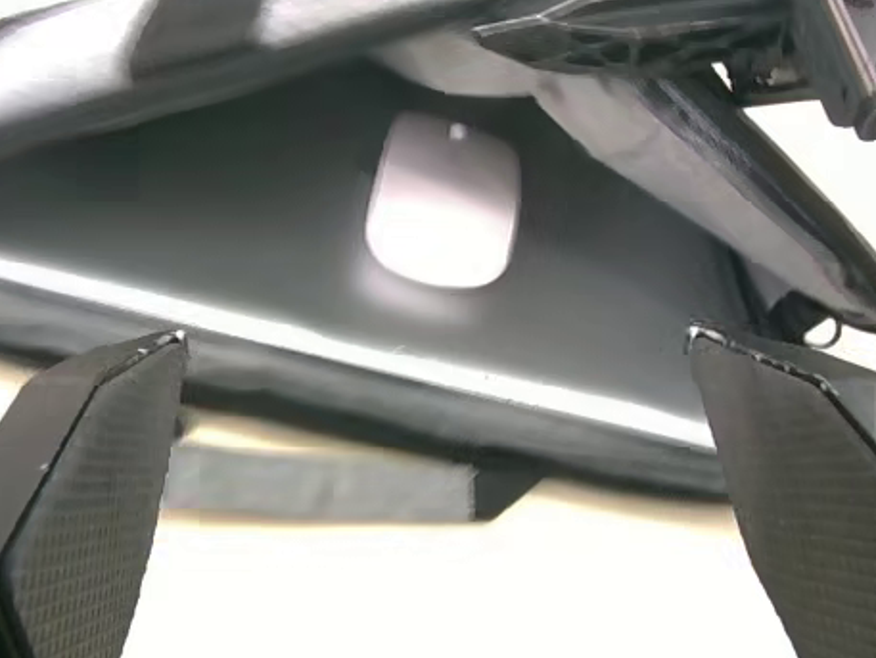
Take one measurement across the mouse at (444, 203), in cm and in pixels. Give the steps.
True span ≈ 6.1 cm
Edge pixels: (372, 186), (517, 222)
Span in the image = √((517 − 372)² + (222 − 186)²) = 149 px
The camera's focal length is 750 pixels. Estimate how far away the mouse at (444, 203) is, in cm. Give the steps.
Depth = focal length × true span ÷ span in the image = 750 × 6.1 ÷ 149 = 30.7 cm
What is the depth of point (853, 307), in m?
0.260
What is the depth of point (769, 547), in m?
0.086
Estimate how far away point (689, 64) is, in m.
0.218
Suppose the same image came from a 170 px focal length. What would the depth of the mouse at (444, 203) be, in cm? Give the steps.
Depth = focal length × true span ÷ span in the image = 170 × 6.1 ÷ 149 = 7.0 cm
